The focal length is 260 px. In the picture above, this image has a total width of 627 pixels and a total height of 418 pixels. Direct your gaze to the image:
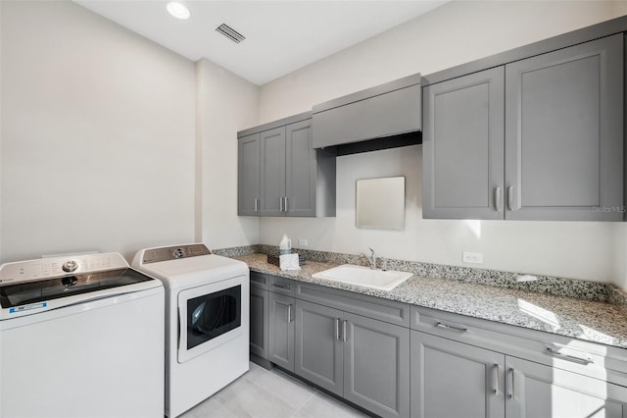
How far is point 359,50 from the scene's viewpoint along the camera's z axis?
252cm

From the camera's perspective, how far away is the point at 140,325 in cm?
164

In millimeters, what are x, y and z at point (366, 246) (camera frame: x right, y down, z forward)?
(509, 359, 2453)

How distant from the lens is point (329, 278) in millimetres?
2053

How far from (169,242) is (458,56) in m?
3.07

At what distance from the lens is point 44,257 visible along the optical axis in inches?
71.5

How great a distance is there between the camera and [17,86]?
180 centimetres

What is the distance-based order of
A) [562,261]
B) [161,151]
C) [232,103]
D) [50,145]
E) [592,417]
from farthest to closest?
[232,103], [161,151], [50,145], [562,261], [592,417]

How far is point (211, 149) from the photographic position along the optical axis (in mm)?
2828

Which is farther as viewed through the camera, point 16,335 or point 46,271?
point 46,271

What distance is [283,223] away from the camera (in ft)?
10.2

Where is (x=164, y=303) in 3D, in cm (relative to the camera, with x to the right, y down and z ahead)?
(-104, 66, 179)

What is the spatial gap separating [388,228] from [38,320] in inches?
91.0

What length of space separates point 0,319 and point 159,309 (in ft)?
2.30

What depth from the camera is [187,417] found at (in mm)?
1846

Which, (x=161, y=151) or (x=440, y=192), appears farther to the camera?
(x=161, y=151)

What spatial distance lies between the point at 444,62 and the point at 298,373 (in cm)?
279

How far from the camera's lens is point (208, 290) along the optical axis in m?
2.01

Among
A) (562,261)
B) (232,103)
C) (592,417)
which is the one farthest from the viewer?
(232,103)

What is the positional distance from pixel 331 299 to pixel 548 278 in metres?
1.42

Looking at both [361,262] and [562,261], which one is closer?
[562,261]

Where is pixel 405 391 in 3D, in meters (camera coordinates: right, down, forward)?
(0.57, 1.14, 1.61)

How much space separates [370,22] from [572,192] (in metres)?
1.97
